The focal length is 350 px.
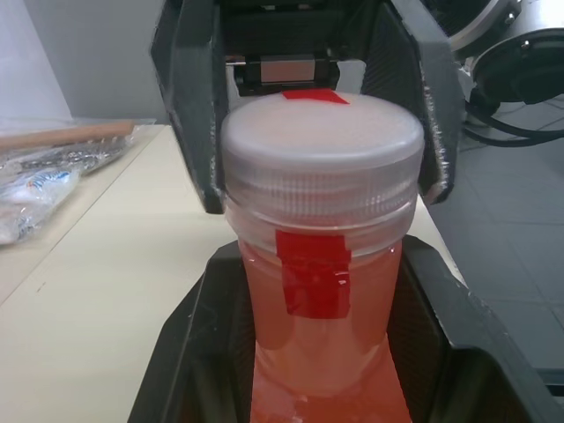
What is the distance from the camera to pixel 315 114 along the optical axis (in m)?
0.063

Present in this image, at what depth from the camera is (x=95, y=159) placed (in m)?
0.466

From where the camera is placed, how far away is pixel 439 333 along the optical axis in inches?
2.20

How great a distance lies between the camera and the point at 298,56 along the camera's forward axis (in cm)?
11.3

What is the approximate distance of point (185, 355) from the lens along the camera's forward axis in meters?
0.056

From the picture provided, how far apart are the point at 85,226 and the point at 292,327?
381mm

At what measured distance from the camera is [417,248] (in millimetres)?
70

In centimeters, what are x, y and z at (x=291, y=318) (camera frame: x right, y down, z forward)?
(0.2, 1.9, 6.4)

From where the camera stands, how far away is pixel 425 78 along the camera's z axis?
2.66 inches

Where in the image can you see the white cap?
[322,145]

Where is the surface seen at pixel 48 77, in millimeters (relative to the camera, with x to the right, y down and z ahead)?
(-534, -311, 785)

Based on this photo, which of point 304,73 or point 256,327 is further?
point 304,73

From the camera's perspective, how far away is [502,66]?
0.199 meters

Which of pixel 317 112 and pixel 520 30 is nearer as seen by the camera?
pixel 317 112

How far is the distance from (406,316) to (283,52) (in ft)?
0.286

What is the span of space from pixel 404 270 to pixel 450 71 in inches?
1.61

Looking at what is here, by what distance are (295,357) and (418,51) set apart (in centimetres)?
6.7

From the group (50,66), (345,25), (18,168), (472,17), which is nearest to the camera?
(345,25)
